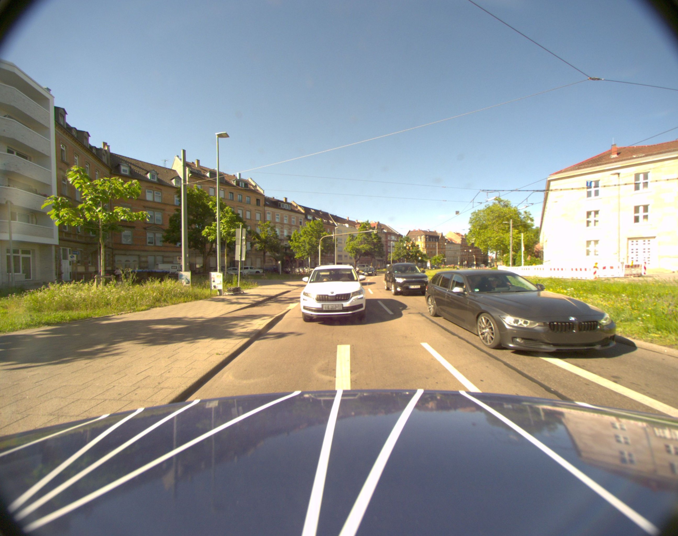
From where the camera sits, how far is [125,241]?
121 feet

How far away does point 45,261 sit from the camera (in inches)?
921

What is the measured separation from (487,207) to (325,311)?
2489 inches

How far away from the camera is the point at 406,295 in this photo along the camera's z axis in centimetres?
1325

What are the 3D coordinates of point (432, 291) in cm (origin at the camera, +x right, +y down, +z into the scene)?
(277, 63, 715)

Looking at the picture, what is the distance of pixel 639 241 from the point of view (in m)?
26.4

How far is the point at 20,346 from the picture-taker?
4.78m

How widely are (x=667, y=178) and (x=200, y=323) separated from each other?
43.7m

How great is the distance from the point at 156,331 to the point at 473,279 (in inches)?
315

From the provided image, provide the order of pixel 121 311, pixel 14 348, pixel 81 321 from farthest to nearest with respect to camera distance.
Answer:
pixel 121 311 → pixel 81 321 → pixel 14 348

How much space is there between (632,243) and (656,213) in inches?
134

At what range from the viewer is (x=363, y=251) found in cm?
5750

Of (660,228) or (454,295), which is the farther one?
(660,228)

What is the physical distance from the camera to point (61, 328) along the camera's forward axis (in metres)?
6.09

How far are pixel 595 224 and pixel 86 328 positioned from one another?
144 ft

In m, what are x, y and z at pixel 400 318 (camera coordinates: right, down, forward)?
(1.89, 1.52, 7.48)

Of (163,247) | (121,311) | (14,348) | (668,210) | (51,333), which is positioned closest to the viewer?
(14,348)

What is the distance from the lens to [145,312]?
816 cm

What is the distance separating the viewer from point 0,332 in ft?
18.6

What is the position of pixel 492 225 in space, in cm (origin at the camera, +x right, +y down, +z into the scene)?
(3620, -1067, 5673)

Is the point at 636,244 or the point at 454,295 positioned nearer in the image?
the point at 454,295

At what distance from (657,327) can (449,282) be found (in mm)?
3738

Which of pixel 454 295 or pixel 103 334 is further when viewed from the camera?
pixel 103 334
